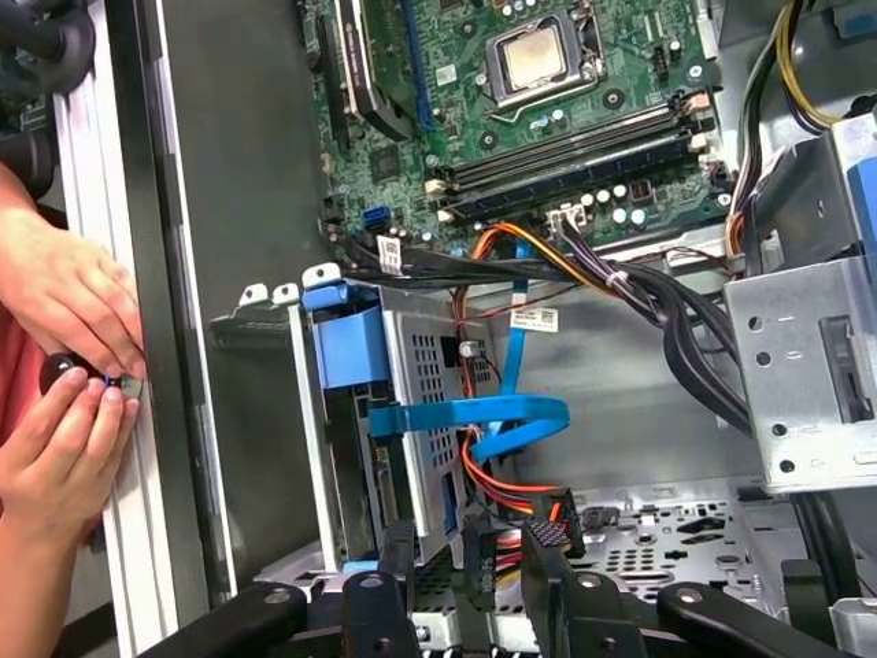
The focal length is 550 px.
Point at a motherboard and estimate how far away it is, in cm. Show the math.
Pixel: (470, 113)
Edges: (319, 128), (715, 128)
Apparent span = 715 - 319 = 396 px
True span ≈ 25.4 cm
Distance from the camera = focal length * true span / apparent span = 550 * 25.4 / 396 = 35.3 cm
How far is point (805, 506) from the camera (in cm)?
16.0
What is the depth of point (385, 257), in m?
0.285
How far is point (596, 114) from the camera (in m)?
0.313
